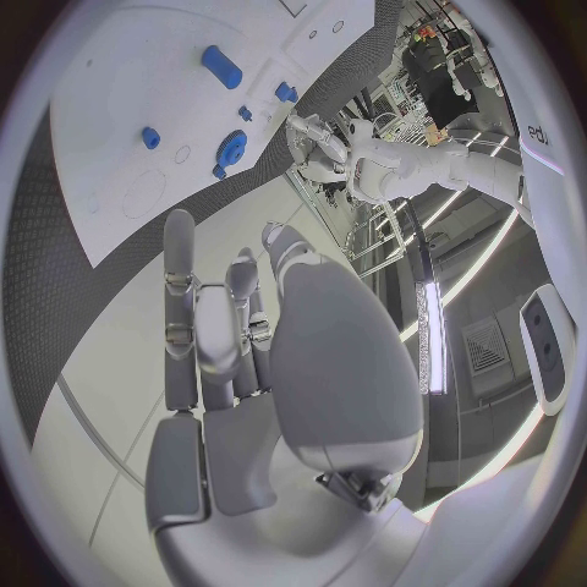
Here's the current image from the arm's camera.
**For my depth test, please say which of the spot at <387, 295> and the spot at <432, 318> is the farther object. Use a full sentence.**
Of the spot at <387, 295> and the spot at <432, 318>, the more remote from the camera is the spot at <387, 295>.

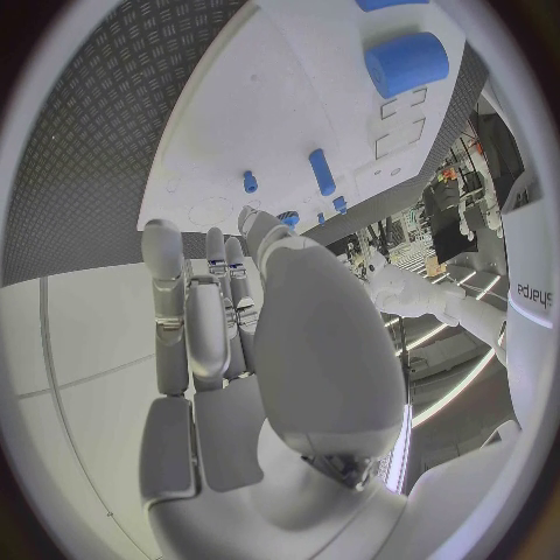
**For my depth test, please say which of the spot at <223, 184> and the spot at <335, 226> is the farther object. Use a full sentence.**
Of the spot at <223, 184> and the spot at <335, 226>, the more remote from the camera is the spot at <335, 226>.

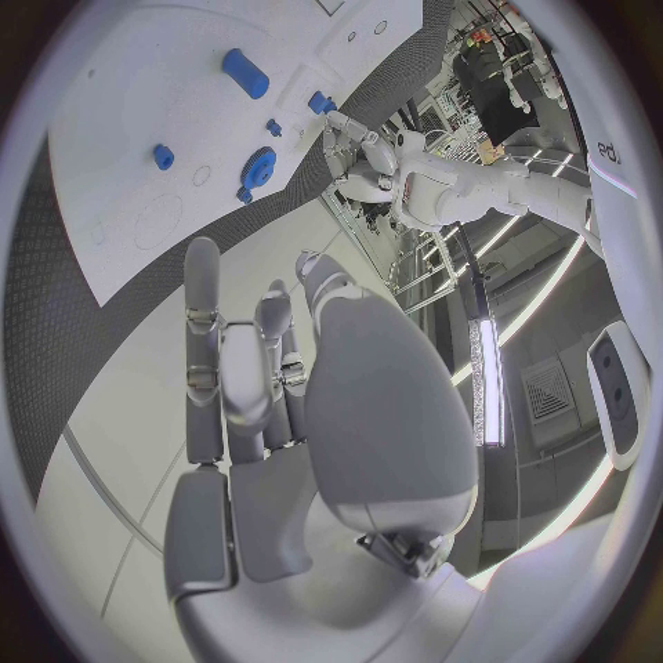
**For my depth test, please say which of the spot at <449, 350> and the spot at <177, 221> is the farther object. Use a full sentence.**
Of the spot at <449, 350> and the spot at <177, 221>, the more remote from the camera is the spot at <449, 350>.

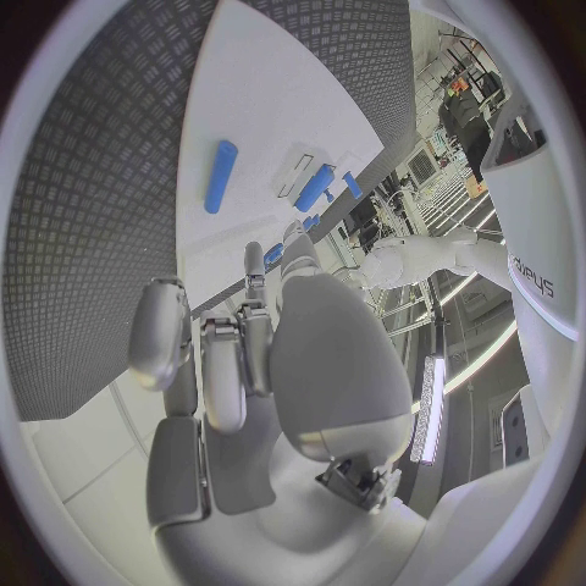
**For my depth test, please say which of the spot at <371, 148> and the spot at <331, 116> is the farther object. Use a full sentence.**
Of the spot at <371, 148> and the spot at <331, 116>, the more remote from the camera is the spot at <371, 148>.

